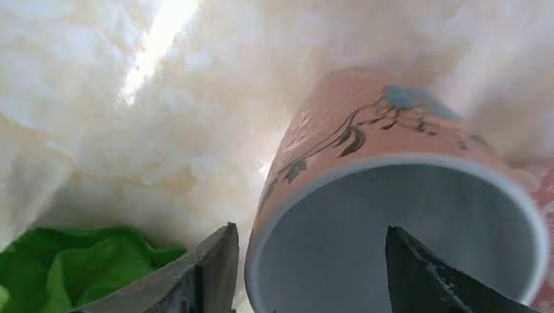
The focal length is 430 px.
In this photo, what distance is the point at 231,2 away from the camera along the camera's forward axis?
0.18 m

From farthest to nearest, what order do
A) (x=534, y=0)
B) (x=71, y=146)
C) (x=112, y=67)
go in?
(x=71, y=146) → (x=112, y=67) → (x=534, y=0)

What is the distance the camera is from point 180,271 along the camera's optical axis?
0.333ft

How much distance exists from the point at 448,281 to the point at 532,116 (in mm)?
142

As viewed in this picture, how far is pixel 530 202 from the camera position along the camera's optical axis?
9.9 cm

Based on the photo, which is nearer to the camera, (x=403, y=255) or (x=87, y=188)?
(x=403, y=255)

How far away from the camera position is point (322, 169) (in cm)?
10.0

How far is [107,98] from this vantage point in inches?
8.14

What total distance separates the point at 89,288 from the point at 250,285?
12.2 cm

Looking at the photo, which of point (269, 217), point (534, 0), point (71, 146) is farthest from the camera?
point (71, 146)

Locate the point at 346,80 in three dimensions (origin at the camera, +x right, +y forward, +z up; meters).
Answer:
(0.028, 0.171, 0.030)

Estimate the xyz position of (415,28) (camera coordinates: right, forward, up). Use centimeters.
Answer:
(5.9, 17.9, 5.5)

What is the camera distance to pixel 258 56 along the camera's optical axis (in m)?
0.19

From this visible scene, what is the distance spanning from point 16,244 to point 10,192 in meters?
0.03

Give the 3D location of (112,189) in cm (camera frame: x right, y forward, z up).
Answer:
(-8.5, 23.3, -1.8)

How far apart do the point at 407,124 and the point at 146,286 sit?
72 mm

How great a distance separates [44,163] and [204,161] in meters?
0.08

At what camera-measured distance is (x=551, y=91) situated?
0.19 meters

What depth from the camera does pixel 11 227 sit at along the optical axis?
0.25m

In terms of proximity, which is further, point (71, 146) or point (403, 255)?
point (71, 146)

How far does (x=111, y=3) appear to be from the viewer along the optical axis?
18.6cm

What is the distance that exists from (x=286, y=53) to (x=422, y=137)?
0.10m
